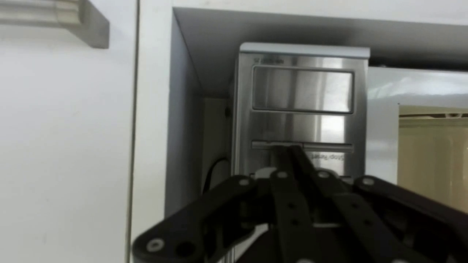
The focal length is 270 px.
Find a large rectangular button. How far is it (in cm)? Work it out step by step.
Position in the image: (303, 90)
Opposite edges: (252, 87), (354, 93)
Span in the image = sqrt((354 - 252)^2 + (93 - 87)^2) = 102 px
Actual span ≈ 6.7 cm
Depth = focal length * actual span / span in the image = 270 * 6.7 / 102 = 17.7 cm
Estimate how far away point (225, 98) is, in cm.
52.0
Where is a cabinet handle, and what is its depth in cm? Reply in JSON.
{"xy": [40, 13], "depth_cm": 12.5}
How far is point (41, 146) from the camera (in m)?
0.16
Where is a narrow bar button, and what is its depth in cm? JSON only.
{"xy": [328, 147], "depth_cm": 17.6}
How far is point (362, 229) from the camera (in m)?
0.09
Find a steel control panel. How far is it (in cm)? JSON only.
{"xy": [285, 125], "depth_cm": 17.5}
